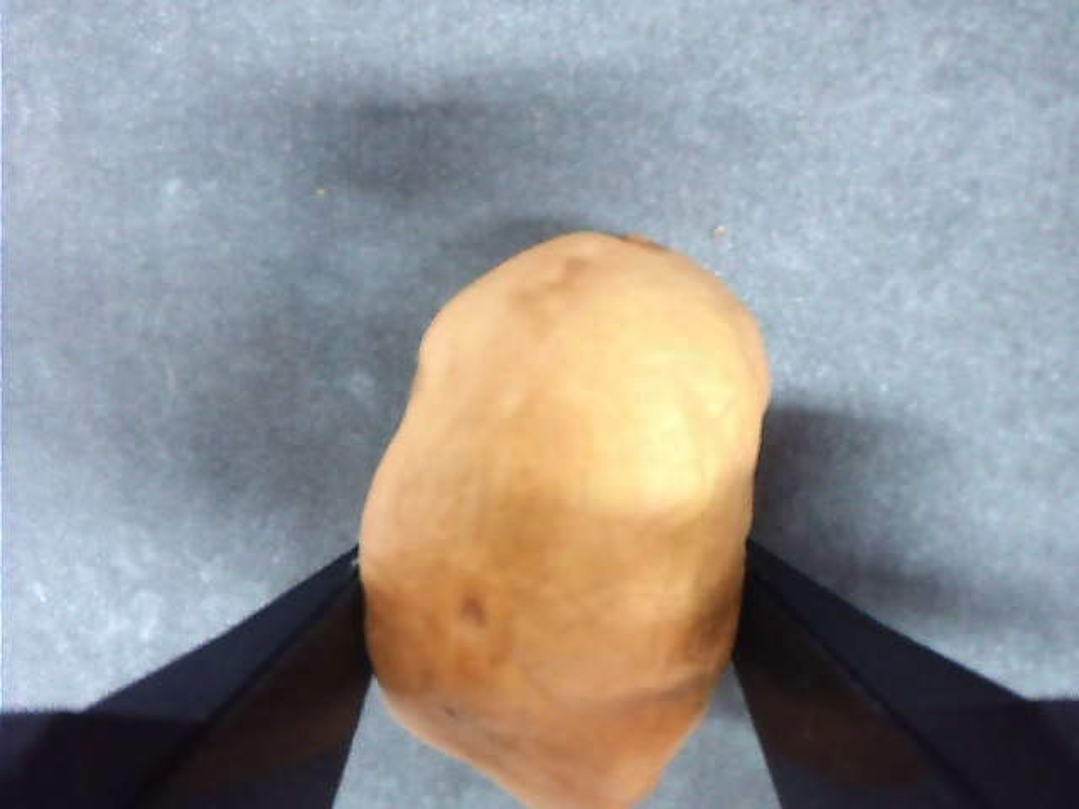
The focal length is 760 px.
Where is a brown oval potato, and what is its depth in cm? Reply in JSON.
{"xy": [563, 525], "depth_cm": 9.2}
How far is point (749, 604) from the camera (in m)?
0.114
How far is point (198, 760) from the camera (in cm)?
7.5
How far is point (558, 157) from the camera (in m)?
0.157
